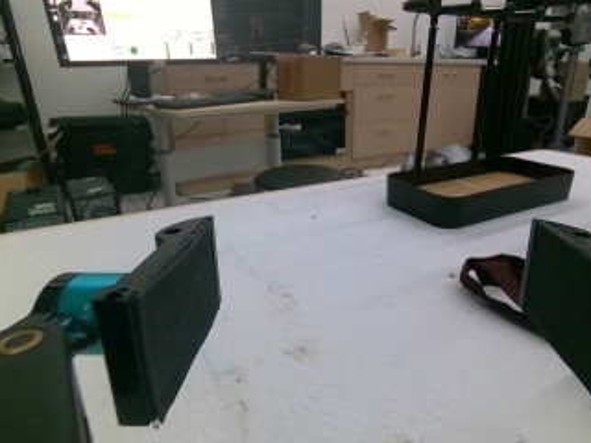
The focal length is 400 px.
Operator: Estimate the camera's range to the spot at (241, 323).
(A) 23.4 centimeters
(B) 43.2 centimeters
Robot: (A) 23.4 centimeters
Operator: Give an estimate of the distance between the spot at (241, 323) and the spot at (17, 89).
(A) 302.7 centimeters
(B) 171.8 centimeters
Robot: (A) 302.7 centimeters
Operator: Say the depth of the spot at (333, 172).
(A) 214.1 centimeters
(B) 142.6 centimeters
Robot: (B) 142.6 centimeters
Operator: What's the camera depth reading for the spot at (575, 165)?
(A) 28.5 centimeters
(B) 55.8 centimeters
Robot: (B) 55.8 centimeters
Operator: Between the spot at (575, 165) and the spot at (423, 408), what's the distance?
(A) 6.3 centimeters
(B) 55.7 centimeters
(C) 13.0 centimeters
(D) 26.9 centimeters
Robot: (B) 55.7 centimeters
